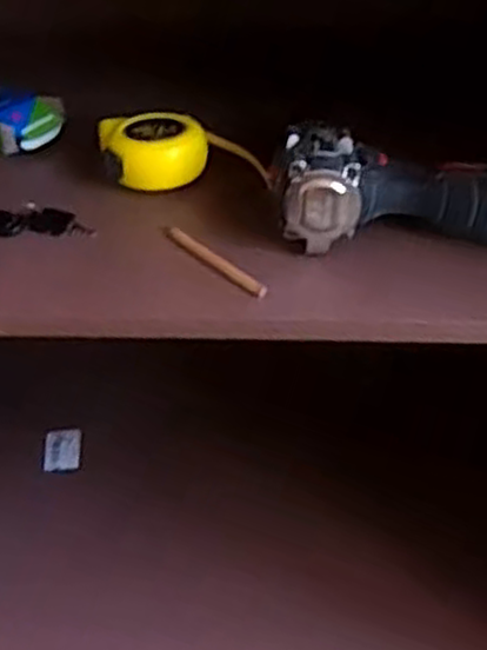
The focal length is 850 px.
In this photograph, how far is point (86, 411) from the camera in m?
1.034

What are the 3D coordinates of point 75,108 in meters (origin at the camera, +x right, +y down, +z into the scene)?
(-0.146, -0.189, 0.739)

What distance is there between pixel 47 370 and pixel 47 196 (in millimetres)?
422

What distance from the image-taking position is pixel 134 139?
2.118 feet

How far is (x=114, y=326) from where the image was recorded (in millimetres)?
569

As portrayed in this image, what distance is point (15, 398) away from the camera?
1039mm

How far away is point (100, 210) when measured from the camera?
2.095 feet

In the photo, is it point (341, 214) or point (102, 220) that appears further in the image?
point (102, 220)

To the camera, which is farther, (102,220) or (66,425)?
(66,425)

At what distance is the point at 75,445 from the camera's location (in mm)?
1024

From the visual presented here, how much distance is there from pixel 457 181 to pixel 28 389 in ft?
2.100

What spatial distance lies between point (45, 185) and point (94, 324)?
0.541 feet

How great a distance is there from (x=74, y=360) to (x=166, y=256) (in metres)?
0.469

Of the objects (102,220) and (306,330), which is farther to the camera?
(102,220)

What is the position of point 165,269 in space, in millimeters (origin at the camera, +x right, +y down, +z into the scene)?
(-55, -39, 596)

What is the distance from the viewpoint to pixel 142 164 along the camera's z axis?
639 mm

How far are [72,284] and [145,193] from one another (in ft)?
0.344

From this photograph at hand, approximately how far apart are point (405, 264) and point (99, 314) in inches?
8.53

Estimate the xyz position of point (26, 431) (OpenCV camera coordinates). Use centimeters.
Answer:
(-26.0, 12.7, 103.1)

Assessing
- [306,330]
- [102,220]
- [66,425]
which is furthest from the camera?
[66,425]

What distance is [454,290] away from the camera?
59.7 cm

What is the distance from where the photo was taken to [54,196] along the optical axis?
65.5 centimetres

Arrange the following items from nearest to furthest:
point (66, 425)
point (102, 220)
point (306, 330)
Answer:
point (306, 330) → point (102, 220) → point (66, 425)
